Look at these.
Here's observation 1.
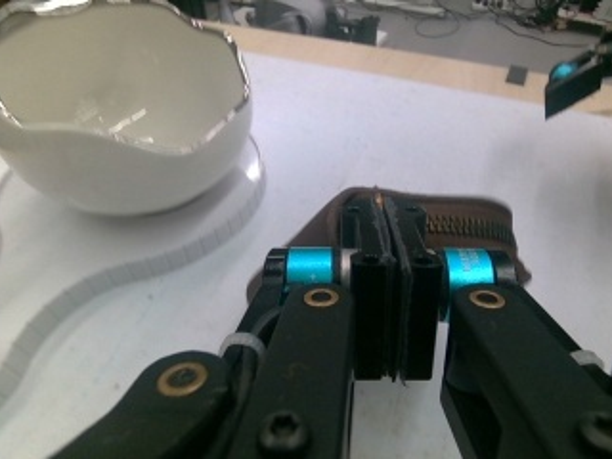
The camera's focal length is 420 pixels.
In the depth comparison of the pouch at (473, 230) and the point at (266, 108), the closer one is the pouch at (473, 230).
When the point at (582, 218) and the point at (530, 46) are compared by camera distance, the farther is the point at (530, 46).
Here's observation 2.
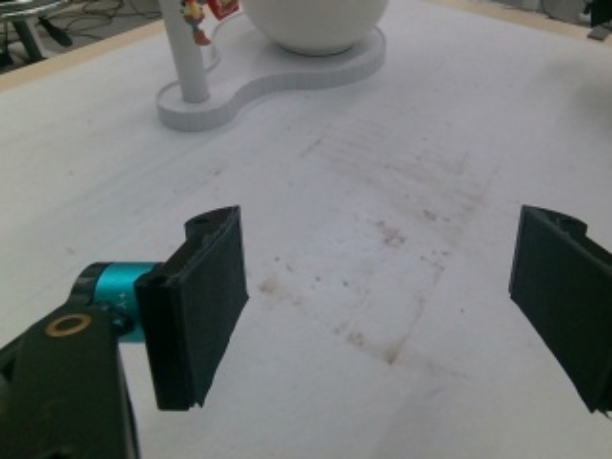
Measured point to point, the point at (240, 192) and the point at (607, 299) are 215 millimeters apart.
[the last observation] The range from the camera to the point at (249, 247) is 229 millimeters.
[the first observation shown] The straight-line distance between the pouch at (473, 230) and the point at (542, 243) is 122 millimeters.
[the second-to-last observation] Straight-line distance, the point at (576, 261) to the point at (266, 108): 270 millimeters.
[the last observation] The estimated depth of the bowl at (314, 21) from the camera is 329 millimeters.
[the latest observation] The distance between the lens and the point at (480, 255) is 224 millimeters.
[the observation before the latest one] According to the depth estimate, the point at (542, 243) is 250 millimeters from the camera.
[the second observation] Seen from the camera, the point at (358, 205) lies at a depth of 253 millimeters.
